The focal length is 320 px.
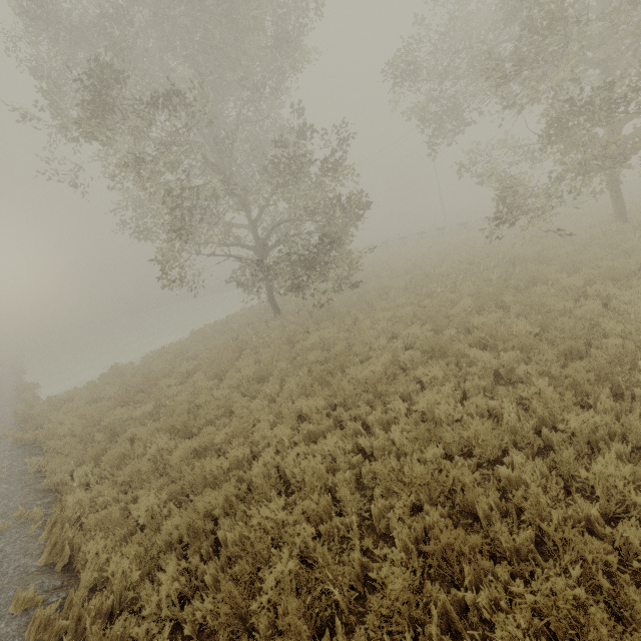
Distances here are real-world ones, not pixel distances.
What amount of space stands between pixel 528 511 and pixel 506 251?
14.7 m

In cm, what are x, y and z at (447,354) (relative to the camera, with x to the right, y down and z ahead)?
(322, 85, 816)

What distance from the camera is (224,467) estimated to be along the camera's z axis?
5957mm

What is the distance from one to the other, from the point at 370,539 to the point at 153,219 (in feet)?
36.9

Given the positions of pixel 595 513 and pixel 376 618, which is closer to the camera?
pixel 376 618

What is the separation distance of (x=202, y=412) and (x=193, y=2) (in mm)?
13429

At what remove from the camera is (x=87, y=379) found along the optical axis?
20.8 meters

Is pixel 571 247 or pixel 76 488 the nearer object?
pixel 76 488

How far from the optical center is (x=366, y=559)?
3.74 meters

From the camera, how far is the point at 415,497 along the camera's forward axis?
432 cm

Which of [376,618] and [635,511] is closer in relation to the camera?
[376,618]

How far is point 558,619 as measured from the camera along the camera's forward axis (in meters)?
2.88

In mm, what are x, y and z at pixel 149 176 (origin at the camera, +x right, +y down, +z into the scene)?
(-5436, -4575, 10203)

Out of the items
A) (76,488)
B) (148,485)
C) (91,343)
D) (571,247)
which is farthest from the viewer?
(91,343)

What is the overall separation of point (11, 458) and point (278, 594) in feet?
35.3

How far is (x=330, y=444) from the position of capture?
561 cm

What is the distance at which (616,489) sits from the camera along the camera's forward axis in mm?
3639

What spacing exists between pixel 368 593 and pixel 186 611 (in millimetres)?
2240

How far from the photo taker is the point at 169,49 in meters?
13.1

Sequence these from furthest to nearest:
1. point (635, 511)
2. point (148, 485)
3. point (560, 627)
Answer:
point (148, 485)
point (635, 511)
point (560, 627)
